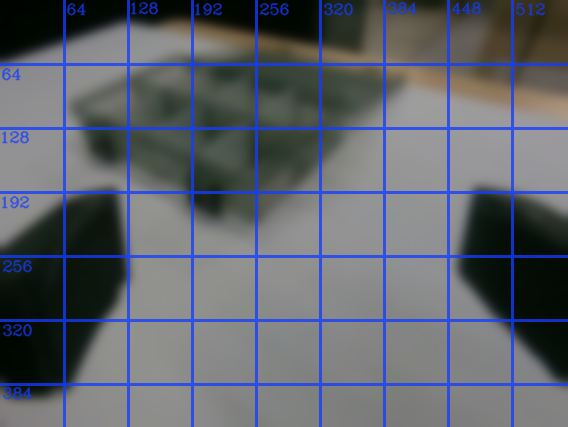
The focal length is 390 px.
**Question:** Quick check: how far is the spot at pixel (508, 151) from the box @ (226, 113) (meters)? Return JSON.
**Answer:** {"answer_m": 0.231}

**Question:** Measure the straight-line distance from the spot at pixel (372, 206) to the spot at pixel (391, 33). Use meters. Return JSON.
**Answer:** {"answer_m": 2.634}

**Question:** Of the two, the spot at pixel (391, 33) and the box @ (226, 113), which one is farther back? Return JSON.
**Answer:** {"answer": "spot at pixel (391, 33)"}

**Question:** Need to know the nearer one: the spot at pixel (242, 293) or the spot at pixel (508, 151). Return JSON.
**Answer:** {"answer": "spot at pixel (242, 293)"}

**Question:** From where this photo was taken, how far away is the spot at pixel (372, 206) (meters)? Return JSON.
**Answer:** {"answer_m": 0.278}

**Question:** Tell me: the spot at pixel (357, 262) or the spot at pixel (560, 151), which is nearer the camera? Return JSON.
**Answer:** {"answer": "spot at pixel (357, 262)"}

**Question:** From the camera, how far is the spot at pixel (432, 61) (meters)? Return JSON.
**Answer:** {"answer_m": 2.173}

